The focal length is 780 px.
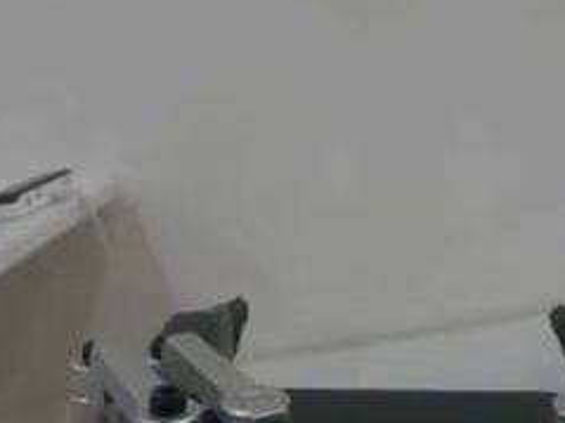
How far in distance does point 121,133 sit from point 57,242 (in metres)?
0.136

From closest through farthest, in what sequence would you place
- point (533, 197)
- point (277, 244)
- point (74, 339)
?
1. point (533, 197)
2. point (277, 244)
3. point (74, 339)

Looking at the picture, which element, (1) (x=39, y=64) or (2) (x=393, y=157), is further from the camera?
(1) (x=39, y=64)

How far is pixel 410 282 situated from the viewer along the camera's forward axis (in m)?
0.749

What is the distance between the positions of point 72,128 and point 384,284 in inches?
13.45

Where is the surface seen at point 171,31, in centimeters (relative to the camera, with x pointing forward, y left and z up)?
(73.4, 10.3, 16.9)

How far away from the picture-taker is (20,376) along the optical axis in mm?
888

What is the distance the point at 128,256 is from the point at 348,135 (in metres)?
0.260

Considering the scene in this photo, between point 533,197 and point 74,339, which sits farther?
point 74,339

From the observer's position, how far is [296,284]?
778mm

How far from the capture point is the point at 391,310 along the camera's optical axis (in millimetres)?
762

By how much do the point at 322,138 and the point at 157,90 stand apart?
0.546 feet

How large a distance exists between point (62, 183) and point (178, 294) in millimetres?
161

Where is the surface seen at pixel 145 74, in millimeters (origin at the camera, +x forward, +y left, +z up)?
(753, 129, 132)

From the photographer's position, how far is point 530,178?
0.689 meters

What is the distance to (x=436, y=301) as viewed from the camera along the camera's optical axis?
2.453ft

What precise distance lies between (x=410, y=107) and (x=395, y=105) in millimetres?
13

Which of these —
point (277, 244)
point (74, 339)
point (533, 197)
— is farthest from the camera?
point (74, 339)

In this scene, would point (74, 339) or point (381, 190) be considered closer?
point (381, 190)

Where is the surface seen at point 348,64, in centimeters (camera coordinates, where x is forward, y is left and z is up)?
(70.0, -6.1, 13.4)

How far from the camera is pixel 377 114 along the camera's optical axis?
707 mm

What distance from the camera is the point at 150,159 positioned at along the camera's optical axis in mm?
778

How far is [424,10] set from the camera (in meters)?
0.668
